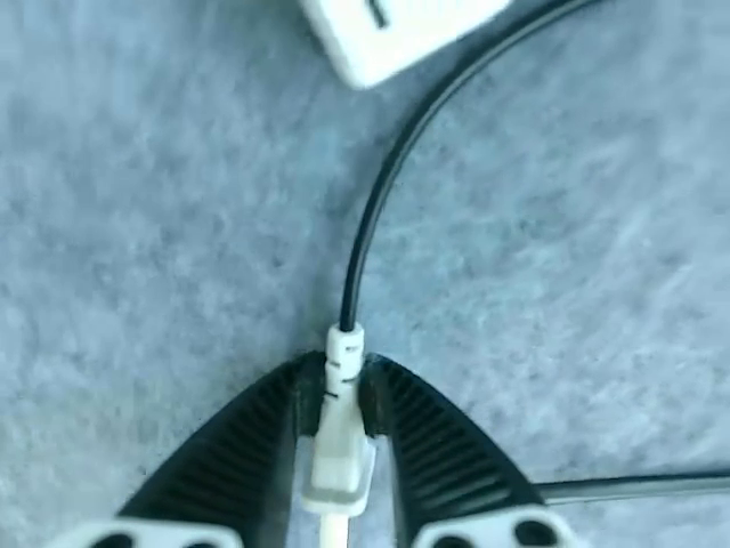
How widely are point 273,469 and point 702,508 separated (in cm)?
12.2

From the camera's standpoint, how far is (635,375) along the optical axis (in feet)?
0.407

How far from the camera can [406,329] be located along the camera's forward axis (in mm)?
118

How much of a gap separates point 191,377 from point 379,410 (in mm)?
47

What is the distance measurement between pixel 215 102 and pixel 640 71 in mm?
81

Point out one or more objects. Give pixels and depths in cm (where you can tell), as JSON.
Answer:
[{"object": "black cord", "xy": [370, 217]}, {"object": "grey bench", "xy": [138, 228], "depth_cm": 10.8}, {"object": "white socket block", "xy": [399, 27], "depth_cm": 7.7}, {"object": "white plug", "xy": [339, 458], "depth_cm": 11.5}]

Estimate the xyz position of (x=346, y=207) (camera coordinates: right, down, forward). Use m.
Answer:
(-0.007, -0.014, 0.107)

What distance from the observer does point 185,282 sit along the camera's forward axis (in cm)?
11.3

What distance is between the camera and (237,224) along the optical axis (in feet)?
0.354

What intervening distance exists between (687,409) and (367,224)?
0.093 m

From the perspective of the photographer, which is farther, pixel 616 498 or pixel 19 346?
pixel 616 498

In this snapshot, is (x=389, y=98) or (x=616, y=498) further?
(x=616, y=498)

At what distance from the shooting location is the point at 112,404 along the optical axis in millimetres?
124

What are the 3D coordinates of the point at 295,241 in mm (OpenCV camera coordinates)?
(-18, -7, 110)

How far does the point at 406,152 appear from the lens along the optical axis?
101mm

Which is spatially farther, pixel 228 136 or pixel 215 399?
pixel 215 399

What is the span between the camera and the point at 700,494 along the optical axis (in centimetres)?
13.8

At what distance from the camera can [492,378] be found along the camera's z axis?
0.123m
